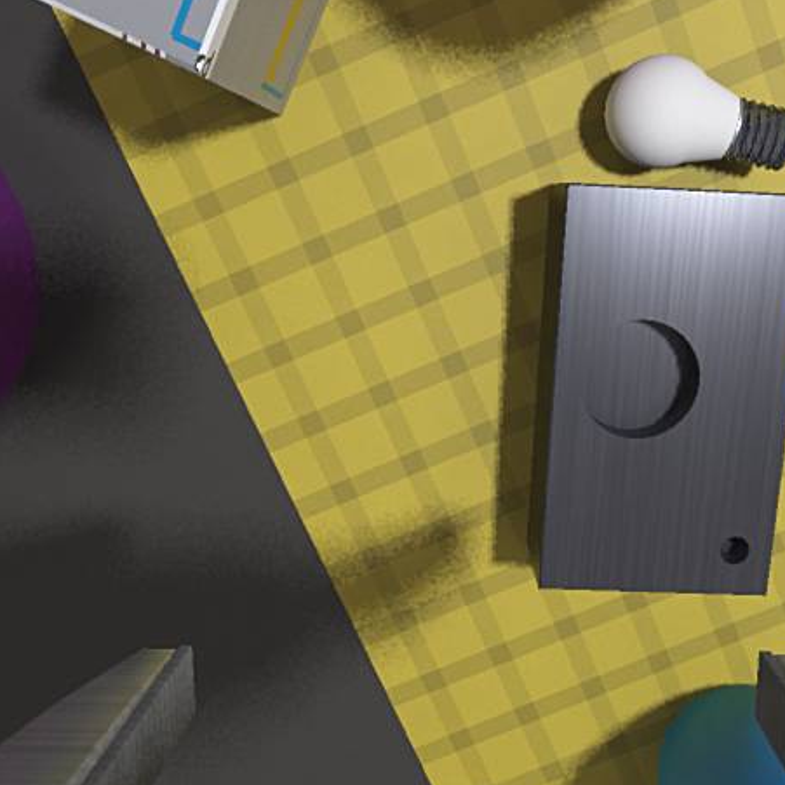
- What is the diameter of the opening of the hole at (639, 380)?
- Approximately 26 millimeters
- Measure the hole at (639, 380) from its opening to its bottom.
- Approximately 8 millimeters
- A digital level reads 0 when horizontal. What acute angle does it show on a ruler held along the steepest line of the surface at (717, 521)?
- Approximately 0 degrees
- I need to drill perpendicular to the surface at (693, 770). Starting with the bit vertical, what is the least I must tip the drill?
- Approximately 84 degrees
